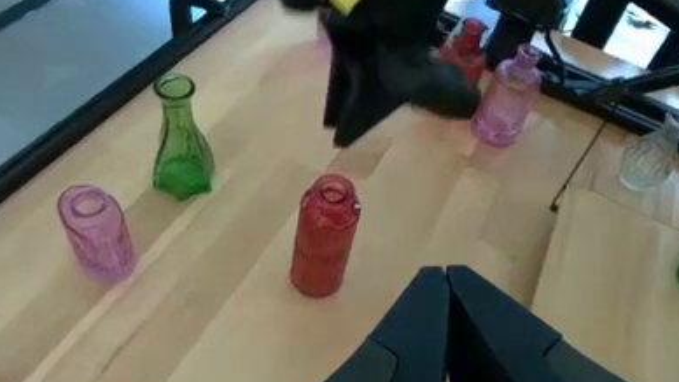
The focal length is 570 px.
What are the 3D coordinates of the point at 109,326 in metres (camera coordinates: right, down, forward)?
(-0.197, 0.117, 0.505)

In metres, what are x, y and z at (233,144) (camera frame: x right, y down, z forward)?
(-0.119, -0.053, 0.660)

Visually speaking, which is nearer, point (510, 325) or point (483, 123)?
point (510, 325)

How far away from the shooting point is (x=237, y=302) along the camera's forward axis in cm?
53.4

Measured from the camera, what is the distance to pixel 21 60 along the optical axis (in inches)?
75.35

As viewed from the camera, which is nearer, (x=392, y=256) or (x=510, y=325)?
(x=510, y=325)

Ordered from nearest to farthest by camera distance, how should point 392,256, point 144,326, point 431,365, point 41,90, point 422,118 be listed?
1. point 431,365
2. point 144,326
3. point 392,256
4. point 422,118
5. point 41,90

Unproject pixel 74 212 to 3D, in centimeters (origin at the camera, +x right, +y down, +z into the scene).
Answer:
(-21.8, 1.8, 48.6)

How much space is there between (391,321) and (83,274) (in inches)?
20.25

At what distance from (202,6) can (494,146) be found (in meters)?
0.433

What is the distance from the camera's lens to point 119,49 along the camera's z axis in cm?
200.8

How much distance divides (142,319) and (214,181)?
0.554 ft

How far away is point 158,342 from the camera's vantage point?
1.644 ft

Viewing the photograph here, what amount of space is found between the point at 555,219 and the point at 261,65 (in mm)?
421

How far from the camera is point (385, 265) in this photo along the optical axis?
581mm

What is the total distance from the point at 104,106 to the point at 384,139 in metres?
0.322

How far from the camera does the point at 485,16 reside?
0.873 metres

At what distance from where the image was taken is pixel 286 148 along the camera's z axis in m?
0.667

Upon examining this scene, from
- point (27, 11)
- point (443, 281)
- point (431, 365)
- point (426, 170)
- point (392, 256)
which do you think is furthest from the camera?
point (27, 11)

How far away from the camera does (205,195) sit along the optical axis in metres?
0.609

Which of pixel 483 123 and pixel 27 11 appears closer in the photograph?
pixel 483 123

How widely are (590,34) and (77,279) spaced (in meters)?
1.013

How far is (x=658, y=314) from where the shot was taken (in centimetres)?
52.9
